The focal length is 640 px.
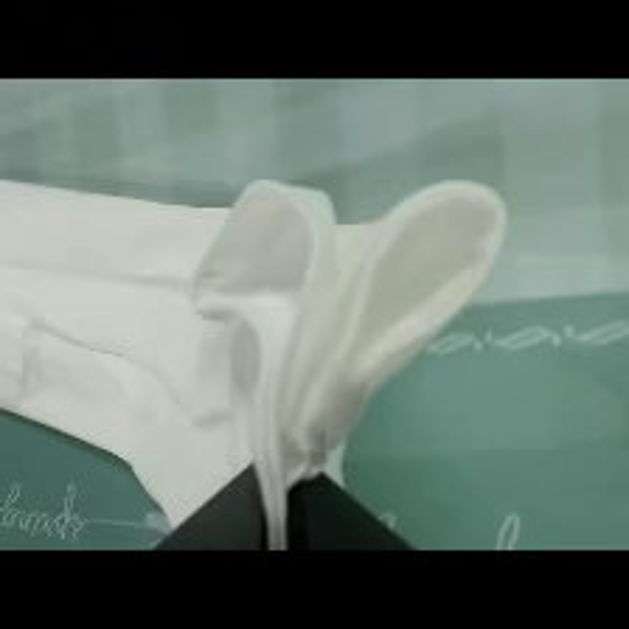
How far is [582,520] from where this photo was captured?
0.297m

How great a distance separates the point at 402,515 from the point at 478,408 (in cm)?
7.1

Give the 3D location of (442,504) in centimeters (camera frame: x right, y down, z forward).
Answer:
(8.7, 7.9, 33.0)

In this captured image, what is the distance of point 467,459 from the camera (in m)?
0.322

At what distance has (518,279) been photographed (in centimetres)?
30.2

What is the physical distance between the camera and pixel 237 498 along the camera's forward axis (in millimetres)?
157

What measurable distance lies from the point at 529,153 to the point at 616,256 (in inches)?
2.37

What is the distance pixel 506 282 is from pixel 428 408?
0.243ft

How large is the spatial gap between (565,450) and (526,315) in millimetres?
65

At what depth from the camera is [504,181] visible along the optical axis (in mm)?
300

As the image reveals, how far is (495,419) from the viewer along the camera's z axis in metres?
0.314

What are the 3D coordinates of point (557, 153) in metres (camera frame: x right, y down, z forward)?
(0.126, -0.087, 0.287)

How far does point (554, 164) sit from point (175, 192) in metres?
0.218

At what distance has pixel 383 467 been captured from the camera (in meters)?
0.343

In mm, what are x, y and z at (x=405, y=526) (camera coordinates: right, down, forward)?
(70, 94, 340)

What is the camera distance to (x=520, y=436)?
30.8cm

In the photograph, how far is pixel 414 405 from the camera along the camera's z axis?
33.4cm

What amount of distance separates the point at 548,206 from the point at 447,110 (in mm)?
66
